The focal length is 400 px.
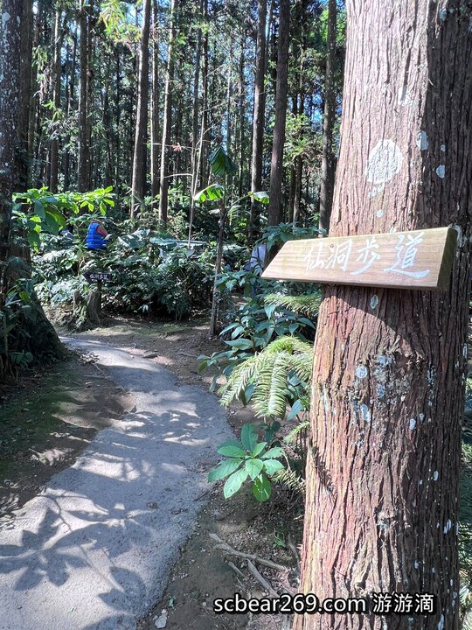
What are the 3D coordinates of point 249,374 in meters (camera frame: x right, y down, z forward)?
(0.07, 0.32, 2.14)

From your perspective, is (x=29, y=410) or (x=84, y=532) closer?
(x=84, y=532)

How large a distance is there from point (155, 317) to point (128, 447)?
5.70m

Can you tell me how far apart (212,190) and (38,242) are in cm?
351

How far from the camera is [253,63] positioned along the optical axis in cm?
2017

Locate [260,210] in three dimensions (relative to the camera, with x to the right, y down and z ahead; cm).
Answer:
(110, -478, 1825)

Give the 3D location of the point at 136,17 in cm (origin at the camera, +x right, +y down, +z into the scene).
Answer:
(-352, -1054, 1416)

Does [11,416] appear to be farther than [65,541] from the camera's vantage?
Yes

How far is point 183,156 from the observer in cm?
2912

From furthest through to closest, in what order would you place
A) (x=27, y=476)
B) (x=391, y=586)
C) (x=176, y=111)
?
(x=176, y=111) > (x=27, y=476) > (x=391, y=586)

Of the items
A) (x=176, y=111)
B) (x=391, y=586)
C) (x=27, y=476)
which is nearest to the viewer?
(x=391, y=586)

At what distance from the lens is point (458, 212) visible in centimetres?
119

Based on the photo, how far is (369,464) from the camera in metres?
1.23

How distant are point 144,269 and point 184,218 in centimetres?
904

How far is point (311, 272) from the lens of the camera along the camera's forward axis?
131cm

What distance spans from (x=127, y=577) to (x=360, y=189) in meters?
2.58

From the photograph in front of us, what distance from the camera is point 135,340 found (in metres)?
7.93

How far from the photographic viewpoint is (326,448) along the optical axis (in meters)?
1.34

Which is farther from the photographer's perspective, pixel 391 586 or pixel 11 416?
pixel 11 416

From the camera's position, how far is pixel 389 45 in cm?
121

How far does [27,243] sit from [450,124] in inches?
201

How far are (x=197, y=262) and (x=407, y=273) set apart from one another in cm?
891

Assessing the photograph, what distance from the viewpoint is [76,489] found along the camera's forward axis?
3252 millimetres
